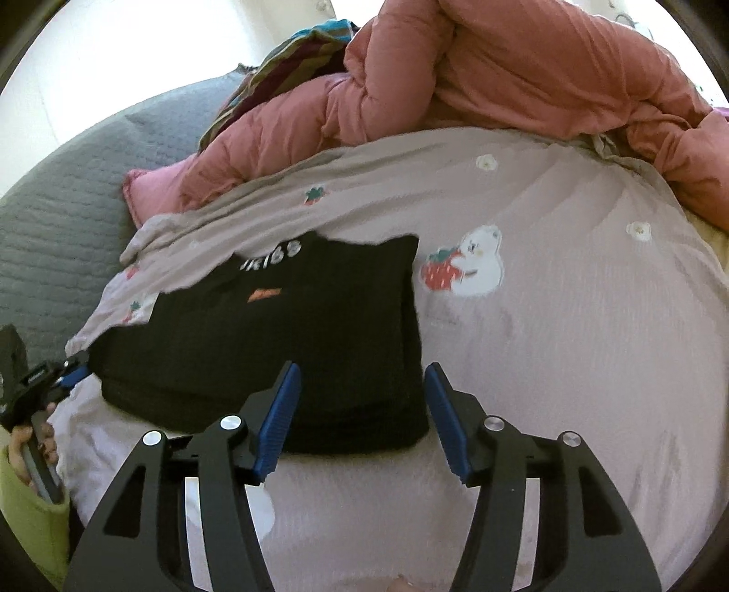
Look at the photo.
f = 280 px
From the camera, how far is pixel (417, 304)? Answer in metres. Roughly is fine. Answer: Approx. 0.24 metres.
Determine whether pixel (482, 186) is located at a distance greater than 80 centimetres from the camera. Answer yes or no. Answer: No.
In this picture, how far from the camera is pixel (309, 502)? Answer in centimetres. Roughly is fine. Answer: Approx. 13 centimetres.
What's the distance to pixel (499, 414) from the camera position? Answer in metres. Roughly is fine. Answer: Approx. 0.14 metres.
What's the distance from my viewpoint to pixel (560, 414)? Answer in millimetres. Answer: Approx. 126 millimetres.
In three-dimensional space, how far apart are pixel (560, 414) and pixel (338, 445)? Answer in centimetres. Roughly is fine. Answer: Approx. 14 centimetres.
